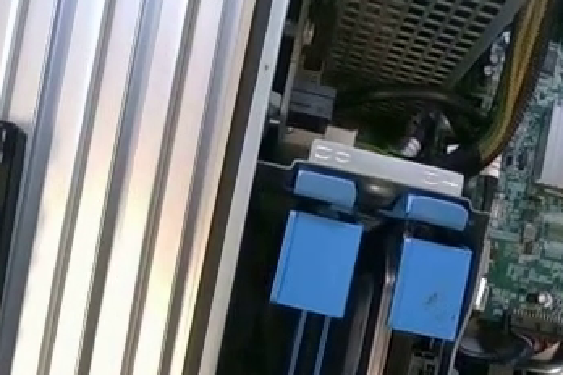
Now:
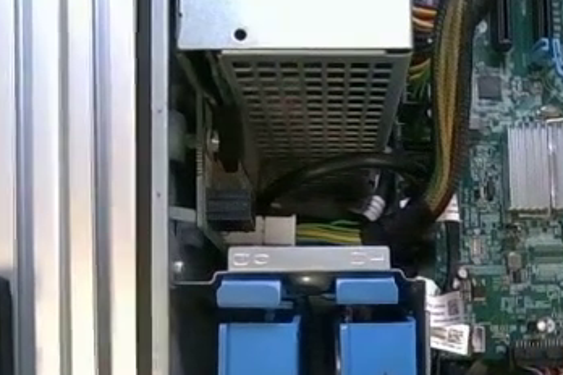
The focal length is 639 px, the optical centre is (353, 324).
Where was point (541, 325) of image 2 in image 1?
[541, 298]
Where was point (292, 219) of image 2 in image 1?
[353, 133]
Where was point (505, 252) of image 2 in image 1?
[523, 222]
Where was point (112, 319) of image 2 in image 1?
[124, 199]
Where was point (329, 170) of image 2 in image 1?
[398, 95]
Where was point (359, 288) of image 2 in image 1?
[431, 206]
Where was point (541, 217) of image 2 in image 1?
out of view
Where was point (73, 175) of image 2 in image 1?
[113, 43]
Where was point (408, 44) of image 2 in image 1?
out of view
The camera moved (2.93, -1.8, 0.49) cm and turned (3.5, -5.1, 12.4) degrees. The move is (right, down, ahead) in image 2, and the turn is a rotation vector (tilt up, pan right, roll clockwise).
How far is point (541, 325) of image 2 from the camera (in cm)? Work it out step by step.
Same point in image 1: (541, 298)
Lens distortion: small
Corrected for the turn = (541, 298) rotated by (-3.5, 5.1, -12.4) degrees = (597, 289)
Shift in x = 597 - 541 = 56 px
Pixels from centre = 597 - 353 = 244 px
Depth = (focal length × move right - pixels from centre × move ahead) / shift = (639 × 2.93 - 244 × 0.49) / 56 = (1872.27 - 119.56) / 56 = 1752.71 / 56 = 31.3 cm
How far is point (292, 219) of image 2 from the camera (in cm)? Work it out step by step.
Same point in image 1: (353, 133)
Lens distortion: small
Corrected for the turn = (353, 133) rotated by (-3.5, 5.1, -12.4) degrees = (373, 173)
Shift in x = 373 - 292 = 81 px
Pixels from centre = 373 - 353 = 20 px
Depth = (focal length × move right - pixels from centre × move ahead) / shift = (639 × 2.93 - 20 × 0.49) / 81 = (1872.27 - 9.8) / 81 = 1862.47 / 81 = 23.0 cm
